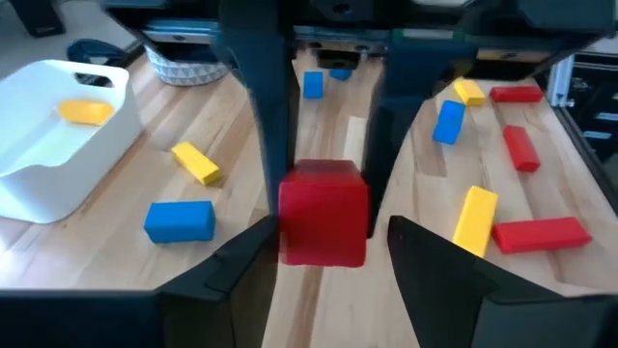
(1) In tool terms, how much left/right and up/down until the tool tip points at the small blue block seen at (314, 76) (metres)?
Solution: 0.007 m to the left, 0.035 m up
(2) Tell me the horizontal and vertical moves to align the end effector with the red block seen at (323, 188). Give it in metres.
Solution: 0.006 m to the left, 0.016 m up
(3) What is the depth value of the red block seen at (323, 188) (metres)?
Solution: 0.105 m
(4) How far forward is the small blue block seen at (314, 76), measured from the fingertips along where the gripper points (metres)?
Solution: 0.428 m
